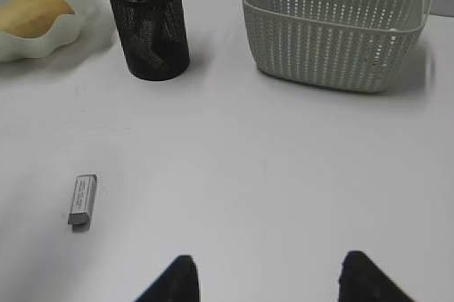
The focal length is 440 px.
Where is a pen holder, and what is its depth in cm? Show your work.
Position in the image: (151, 40)
Opposite edges: (121, 42), (185, 34)
Apparent span = sqrt((185 - 121)^2 + (42 - 34)^2) = 64 px
True span: about 7.1 cm
Depth = focal length * true span / apparent span = 440 * 7.1 / 64 = 48.8 cm
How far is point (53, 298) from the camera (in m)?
0.350
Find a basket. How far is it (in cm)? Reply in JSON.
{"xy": [332, 45], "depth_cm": 46.6}
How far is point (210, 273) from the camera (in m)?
0.366
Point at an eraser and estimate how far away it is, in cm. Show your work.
Position in the image: (82, 200)
Opposite edges: (77, 230), (87, 174)
Apparent span = sqrt((87 - 77)^2 + (230 - 174)^2) = 57 px
True span: about 5.5 cm
Depth = focal length * true span / apparent span = 440 * 5.5 / 57 = 42.5 cm
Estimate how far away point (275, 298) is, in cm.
35.3
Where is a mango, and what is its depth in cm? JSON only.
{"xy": [24, 13], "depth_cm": 50.8}
